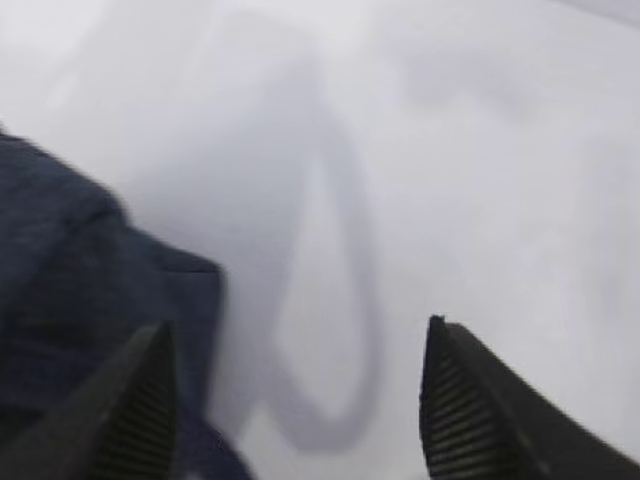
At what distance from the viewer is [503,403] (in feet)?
0.294

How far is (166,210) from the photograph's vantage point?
430 mm

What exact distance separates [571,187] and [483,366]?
0.257 metres

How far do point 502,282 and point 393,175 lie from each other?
0.284 ft

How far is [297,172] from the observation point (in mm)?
399

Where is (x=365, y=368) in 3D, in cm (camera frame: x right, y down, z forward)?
(2.3, 6.6, 34.2)

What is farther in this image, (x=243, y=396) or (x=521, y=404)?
(x=243, y=396)

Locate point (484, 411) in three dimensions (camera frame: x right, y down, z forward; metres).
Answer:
(0.022, 0.023, 0.089)

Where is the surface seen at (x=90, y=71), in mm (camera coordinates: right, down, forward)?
(-177, -130, 507)

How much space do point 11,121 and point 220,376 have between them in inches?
11.62

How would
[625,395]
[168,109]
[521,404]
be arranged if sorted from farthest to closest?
[168,109], [625,395], [521,404]

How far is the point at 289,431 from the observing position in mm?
349

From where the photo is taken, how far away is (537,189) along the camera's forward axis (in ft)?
1.112

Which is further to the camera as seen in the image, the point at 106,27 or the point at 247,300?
the point at 106,27

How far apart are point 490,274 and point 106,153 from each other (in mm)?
283

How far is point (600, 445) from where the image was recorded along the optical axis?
81 millimetres

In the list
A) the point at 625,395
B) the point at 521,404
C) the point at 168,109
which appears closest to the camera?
the point at 521,404

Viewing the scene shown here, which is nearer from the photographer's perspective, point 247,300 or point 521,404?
point 521,404

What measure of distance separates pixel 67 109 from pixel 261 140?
180 mm

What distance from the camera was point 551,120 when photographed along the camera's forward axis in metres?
0.349

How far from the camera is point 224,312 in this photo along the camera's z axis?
38.7 cm

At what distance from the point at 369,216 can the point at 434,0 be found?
14.2 cm

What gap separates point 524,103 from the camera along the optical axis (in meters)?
0.357
